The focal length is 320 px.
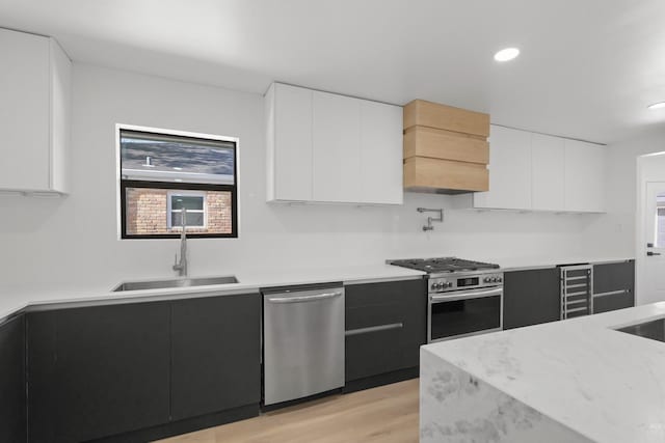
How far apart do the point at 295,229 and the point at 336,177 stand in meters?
0.60

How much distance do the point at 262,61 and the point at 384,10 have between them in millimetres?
907

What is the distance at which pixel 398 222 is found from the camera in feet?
10.8

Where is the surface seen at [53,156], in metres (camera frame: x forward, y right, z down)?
(1.91, -1.64, -0.39)

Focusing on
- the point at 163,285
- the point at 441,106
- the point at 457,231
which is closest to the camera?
the point at 163,285

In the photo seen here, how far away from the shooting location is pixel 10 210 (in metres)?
2.07

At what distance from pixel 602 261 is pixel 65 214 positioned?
503 cm

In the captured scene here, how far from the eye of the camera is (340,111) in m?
2.71

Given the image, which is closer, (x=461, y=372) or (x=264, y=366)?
(x=461, y=372)

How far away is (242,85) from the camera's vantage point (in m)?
2.58

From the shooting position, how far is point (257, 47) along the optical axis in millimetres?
2031

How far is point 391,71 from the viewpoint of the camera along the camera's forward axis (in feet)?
7.70

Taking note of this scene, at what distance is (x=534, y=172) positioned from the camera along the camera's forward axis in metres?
3.70

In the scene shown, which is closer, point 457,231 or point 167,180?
point 167,180

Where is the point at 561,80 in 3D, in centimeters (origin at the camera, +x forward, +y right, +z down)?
(246, 174, -107)

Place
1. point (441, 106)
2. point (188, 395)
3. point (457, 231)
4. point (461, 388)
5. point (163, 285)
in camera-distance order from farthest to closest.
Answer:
point (457, 231)
point (441, 106)
point (163, 285)
point (188, 395)
point (461, 388)

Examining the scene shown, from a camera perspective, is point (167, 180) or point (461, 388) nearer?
point (461, 388)

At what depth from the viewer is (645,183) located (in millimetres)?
4242

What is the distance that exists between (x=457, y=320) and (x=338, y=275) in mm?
1152

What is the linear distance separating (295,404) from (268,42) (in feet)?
7.83

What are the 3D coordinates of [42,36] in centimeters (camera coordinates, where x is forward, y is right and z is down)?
(188, -168, -107)

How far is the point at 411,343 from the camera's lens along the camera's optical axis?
2.58 meters

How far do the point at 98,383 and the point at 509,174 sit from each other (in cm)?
391
